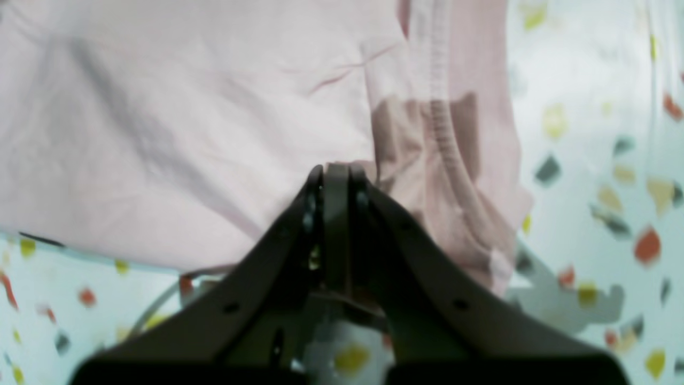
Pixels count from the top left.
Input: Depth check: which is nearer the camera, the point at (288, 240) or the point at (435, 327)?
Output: point at (435, 327)
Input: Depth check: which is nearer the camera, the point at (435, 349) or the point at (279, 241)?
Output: point at (435, 349)
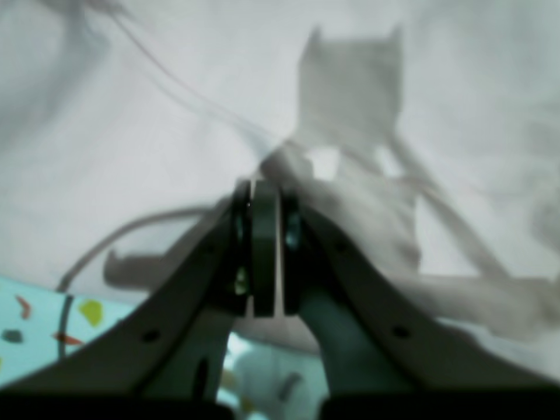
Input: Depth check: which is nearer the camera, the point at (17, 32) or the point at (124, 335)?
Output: point at (124, 335)
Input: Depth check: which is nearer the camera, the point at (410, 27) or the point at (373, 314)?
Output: point at (373, 314)
